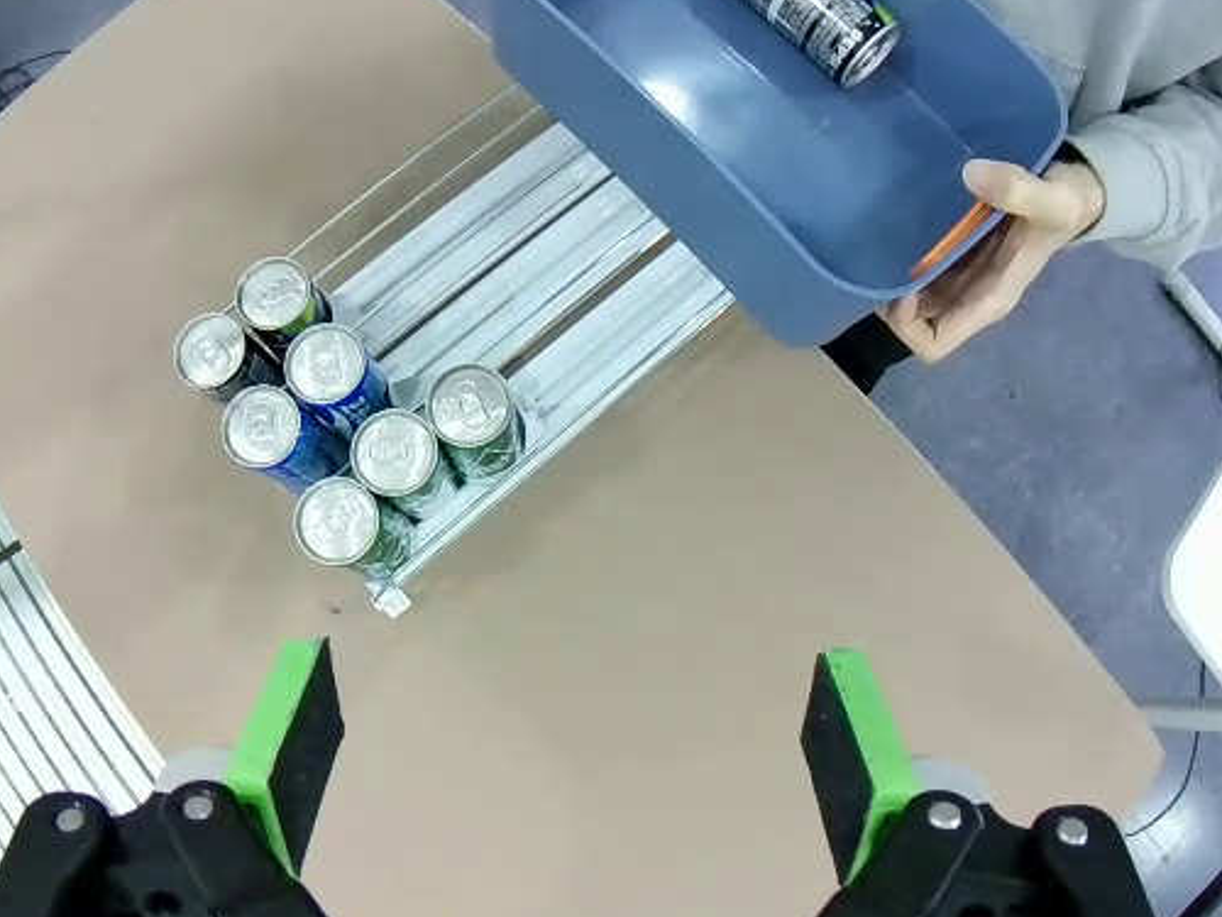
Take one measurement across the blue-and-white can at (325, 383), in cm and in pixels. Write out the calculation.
Physical span ≈ 4.9 cm
Endpoints: (301, 403), (365, 353)
Span in the image = sqrt((365 - 301)^2 + (403 - 353)^2) = 81 px
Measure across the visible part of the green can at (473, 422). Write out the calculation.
Physical span ≈ 4.7 cm
Endpoints: (441, 439), (513, 403)
Span in the image = sqrt((513 - 441)^2 + (439 - 403)^2) = 80 px
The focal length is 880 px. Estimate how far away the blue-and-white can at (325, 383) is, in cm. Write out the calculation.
Distance = focal length * physical span / span in the image = 880 * 4.9 / 81 = 53.2 cm
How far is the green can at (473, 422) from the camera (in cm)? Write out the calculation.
Distance = focal length * physical span / span in the image = 880 * 4.7 / 80 = 51.7 cm
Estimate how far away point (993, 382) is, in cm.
162.4
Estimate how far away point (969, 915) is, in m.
0.085
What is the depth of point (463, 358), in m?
0.665
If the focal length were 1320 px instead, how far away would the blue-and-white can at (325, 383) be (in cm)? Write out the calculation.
Distance = focal length * physical span / span in the image = 1320 * 4.9 / 81 = 79.9 cm
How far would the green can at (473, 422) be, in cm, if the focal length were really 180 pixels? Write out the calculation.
Distance = focal length * physical span / span in the image = 180 * 4.7 / 80 = 10.6 cm
